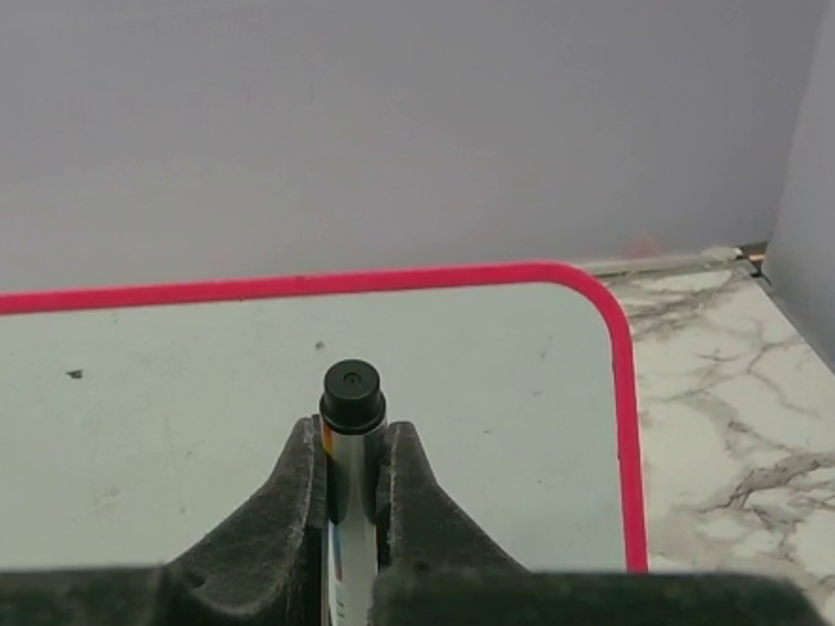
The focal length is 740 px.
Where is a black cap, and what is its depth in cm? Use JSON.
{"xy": [350, 403], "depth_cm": 11.8}
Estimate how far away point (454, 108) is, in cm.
56.3
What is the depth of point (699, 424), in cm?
48.2
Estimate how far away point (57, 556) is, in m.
0.206
